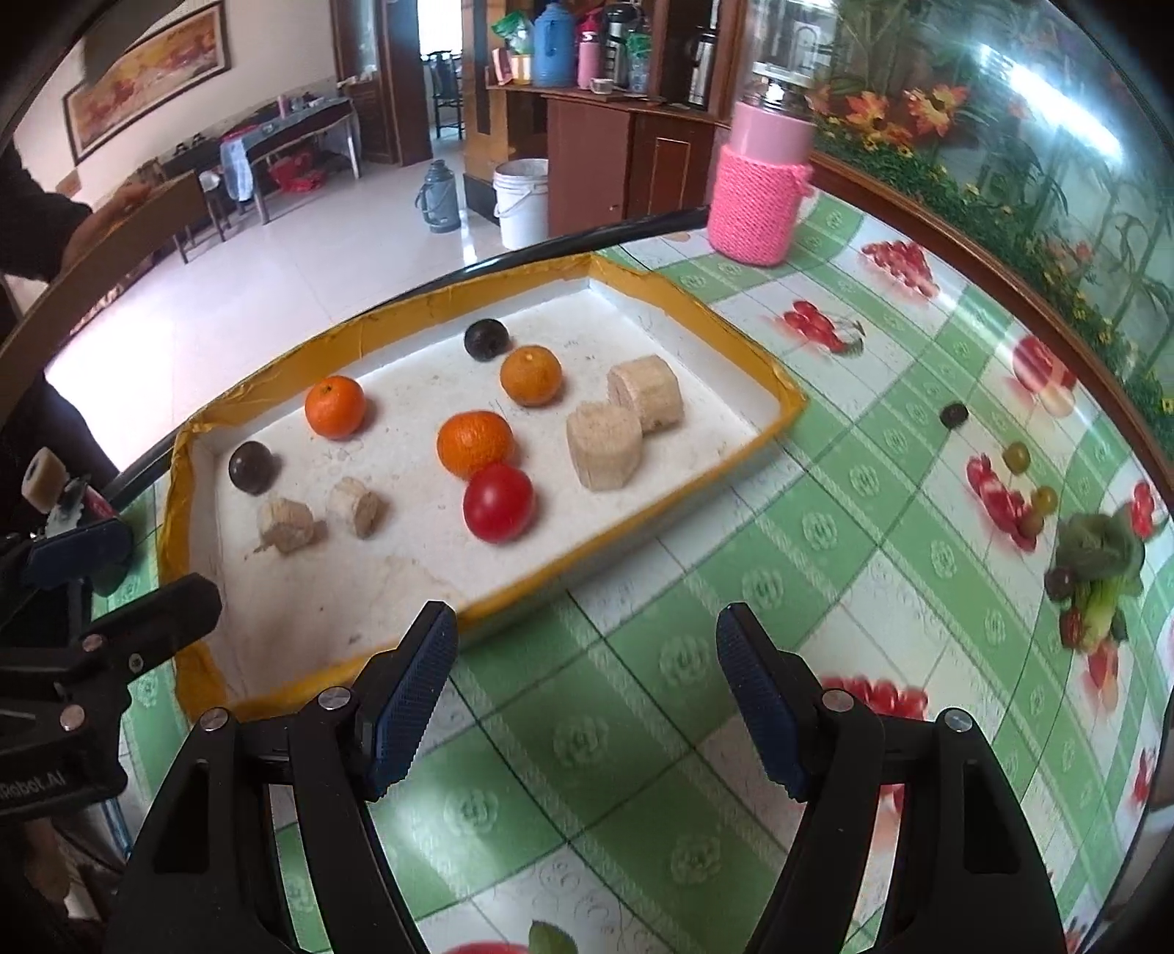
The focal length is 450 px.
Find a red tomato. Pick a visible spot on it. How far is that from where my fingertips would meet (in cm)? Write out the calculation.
Where the fingertips would meet: pixel (587, 614), depth ≈ 12.9 cm
Red tomato: pixel (499, 494), depth ≈ 17.5 cm
Ahead = object depth - fingertip depth = 17.5 - 12.9 = 4.6 cm
Right of the fingertips ≈ -3.4 cm
Down from the fingertips ≈ -3.4 cm
Total distance = √(ahead² + right² + down²) = √(4.6² + (-3.4)² + (-3.4)²) = 6.7 cm
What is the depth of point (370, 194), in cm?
227.4
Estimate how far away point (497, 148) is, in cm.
157.6
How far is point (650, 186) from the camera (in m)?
1.152
